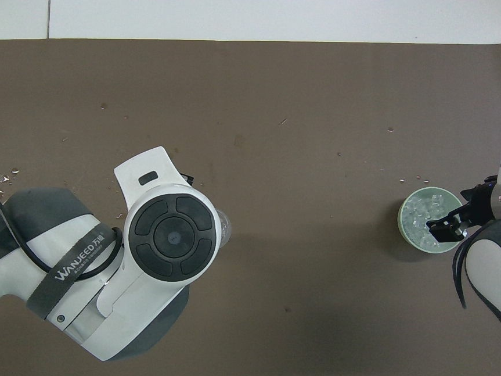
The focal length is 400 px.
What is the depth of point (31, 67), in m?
0.889
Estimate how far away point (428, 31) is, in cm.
91.0
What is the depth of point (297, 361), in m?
0.817
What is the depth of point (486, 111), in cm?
88.0
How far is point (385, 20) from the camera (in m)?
0.910
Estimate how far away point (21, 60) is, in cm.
89.2
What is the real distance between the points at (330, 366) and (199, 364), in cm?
26.9
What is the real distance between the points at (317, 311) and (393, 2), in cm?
72.5
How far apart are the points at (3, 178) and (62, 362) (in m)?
0.412
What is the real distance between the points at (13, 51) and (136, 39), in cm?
27.8
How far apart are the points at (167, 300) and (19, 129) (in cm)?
71.3
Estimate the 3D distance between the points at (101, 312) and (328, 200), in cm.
63.6
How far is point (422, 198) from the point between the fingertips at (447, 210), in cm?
10.1
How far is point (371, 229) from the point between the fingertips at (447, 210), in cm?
15.6
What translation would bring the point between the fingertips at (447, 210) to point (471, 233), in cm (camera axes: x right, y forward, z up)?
11.6, 11.1, -4.8
